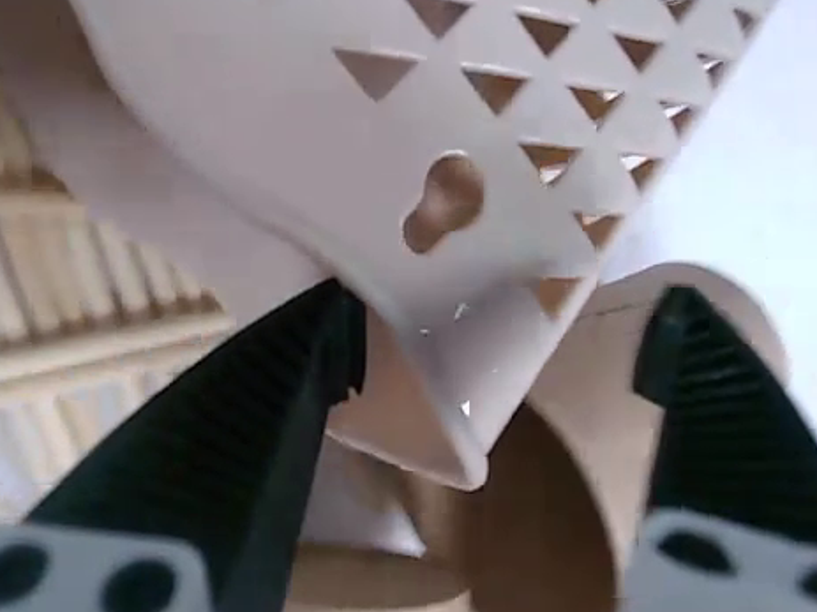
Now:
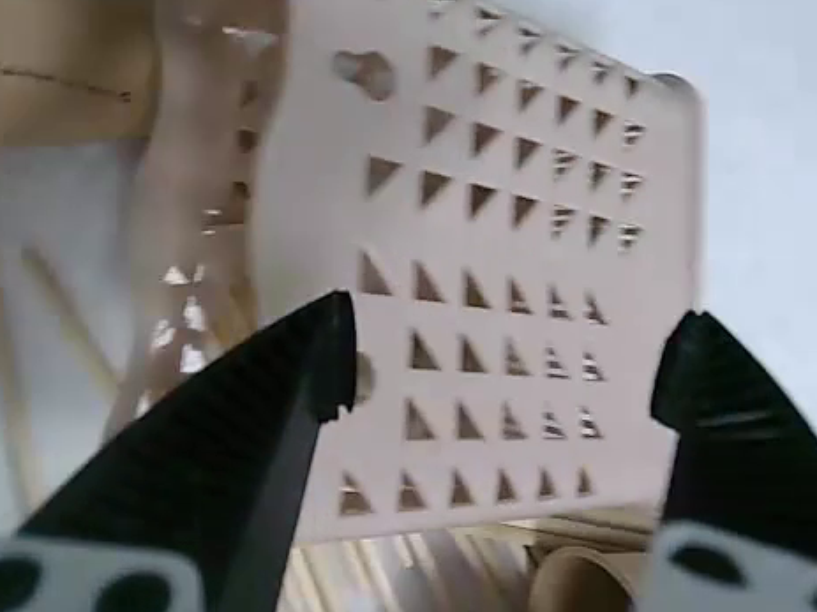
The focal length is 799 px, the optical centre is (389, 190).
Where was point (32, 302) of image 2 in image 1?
out of view
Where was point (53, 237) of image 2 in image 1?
out of view
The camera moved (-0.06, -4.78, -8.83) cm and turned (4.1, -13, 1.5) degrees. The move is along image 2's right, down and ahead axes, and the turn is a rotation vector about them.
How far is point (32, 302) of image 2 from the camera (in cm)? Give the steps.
In image 1: out of view, so can't triangulate
Estimated depth ≈ 26.5 cm
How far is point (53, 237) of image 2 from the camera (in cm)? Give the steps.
In image 1: out of view, so can't triangulate
Estimated depth ≈ 26.9 cm
